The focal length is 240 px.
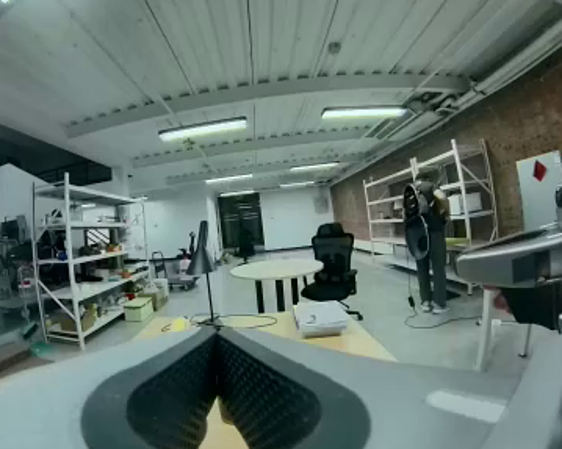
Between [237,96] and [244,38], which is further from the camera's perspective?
[237,96]

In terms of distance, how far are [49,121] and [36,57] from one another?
1.111 m

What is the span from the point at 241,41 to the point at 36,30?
5.383 ft

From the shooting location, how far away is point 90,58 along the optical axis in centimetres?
127.8

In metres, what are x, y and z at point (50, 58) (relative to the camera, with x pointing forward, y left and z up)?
(1.064, 1.760, 1.400)

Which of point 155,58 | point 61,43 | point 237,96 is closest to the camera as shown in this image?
point 61,43

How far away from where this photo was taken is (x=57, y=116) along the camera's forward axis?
179.1cm

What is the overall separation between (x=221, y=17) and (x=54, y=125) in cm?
234.4

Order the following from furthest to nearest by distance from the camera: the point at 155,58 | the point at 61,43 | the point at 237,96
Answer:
1. the point at 237,96
2. the point at 155,58
3. the point at 61,43

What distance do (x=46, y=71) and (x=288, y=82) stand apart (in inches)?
95.96

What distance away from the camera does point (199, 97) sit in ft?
7.528

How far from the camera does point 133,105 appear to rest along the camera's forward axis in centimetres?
216.7

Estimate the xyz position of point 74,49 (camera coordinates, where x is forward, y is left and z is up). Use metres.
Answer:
(1.110, 1.517, 1.425)

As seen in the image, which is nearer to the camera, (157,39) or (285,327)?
(285,327)

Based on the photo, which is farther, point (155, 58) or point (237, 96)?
point (237, 96)

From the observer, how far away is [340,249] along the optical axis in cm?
265.0

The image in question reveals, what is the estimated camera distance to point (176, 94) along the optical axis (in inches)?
87.18

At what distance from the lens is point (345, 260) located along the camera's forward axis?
2.617 metres

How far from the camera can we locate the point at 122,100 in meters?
2.012

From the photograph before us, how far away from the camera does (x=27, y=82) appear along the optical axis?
3.715ft

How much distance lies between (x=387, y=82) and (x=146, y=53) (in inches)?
101.51

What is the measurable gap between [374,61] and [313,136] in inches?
75.67

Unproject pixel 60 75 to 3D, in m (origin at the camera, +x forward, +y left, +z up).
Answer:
(1.285, 1.883, 1.385)
